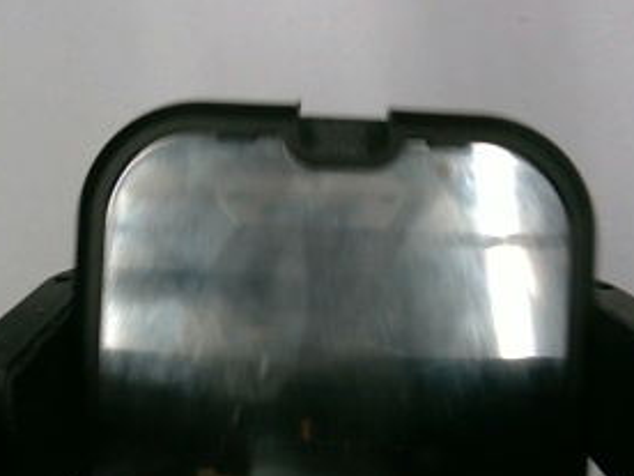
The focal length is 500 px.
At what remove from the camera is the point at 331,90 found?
6.44 inches

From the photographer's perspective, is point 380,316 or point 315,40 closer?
point 380,316

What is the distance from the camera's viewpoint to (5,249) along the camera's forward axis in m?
0.15

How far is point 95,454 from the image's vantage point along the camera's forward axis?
6.9cm

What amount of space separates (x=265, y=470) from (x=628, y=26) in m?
0.18

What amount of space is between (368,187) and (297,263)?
0.048ft

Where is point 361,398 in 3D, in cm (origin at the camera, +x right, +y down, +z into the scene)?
(0.6, 2.3, 7.1)

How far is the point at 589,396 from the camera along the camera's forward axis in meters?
0.08

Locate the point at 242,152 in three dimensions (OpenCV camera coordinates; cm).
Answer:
(-1.1, -1.2, 7.0)

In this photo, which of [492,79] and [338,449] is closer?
[338,449]

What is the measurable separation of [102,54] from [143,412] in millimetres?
131

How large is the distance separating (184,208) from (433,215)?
3.5 centimetres

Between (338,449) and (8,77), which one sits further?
(8,77)

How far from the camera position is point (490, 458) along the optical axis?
73 millimetres

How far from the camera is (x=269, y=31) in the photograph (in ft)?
0.53

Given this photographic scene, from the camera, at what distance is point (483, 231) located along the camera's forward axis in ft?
0.24

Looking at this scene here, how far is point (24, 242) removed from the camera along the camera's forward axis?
153 millimetres

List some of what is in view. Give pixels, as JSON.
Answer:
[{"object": "clear glass container", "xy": [338, 320]}]
